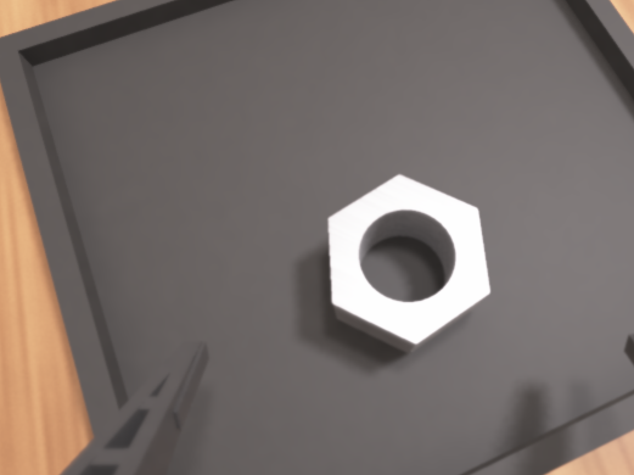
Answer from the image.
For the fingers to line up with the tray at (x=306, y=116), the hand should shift 3 centimeters left.
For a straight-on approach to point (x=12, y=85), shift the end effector 12 centimeters left and 4 centimeters up.
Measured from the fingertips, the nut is 4 centimeters away.
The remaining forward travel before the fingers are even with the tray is 8 centimeters.
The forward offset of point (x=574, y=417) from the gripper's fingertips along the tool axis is 1 centimeter.
